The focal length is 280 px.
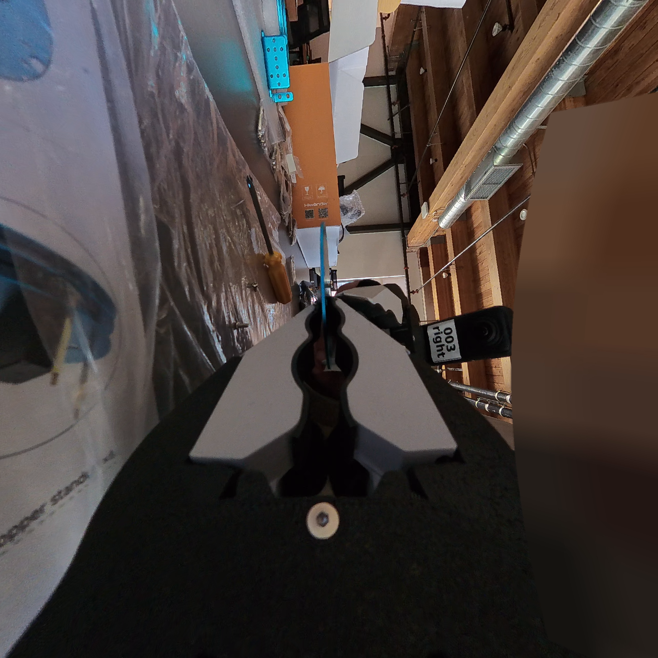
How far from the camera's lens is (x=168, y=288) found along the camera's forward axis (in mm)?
100

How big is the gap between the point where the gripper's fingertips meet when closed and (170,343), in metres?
0.081

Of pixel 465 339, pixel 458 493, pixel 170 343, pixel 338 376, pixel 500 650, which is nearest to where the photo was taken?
pixel 500 650

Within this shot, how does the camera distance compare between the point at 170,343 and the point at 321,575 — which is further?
the point at 170,343

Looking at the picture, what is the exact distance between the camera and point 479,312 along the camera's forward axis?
0.250 m

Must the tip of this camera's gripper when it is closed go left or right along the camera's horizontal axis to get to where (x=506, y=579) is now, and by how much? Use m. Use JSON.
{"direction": "right", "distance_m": 0.028}

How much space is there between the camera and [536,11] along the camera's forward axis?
280.6cm

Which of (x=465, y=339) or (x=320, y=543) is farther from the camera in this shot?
(x=465, y=339)

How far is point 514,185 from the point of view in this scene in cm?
370.5

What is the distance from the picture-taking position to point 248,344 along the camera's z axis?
0.191 m

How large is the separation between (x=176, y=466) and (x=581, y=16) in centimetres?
383.7

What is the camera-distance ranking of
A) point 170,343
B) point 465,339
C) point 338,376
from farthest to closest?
point 465,339
point 338,376
point 170,343

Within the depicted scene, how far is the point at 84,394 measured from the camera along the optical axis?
0.210 feet

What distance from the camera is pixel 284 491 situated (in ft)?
0.857

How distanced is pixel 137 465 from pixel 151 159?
97 millimetres

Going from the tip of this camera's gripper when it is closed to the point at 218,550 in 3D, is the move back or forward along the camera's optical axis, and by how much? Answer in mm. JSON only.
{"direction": "back", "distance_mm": 107}

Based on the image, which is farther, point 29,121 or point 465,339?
point 465,339

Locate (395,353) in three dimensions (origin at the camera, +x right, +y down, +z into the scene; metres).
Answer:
(0.023, 0.009, 0.096)

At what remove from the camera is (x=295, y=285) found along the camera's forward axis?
19.02 inches

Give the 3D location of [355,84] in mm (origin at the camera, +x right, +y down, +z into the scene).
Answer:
(76, -707, 800)

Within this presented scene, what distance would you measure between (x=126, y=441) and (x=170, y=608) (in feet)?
0.161

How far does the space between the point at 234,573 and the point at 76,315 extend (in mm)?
63

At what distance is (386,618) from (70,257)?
0.091 meters

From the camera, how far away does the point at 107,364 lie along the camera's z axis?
0.233ft

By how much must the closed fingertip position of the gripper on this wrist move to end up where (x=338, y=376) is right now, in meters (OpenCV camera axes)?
(0.008, 0.054, 0.078)

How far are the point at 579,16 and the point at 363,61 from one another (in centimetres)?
288.8

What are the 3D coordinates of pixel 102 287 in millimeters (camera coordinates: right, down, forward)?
(-58, -11, 71)
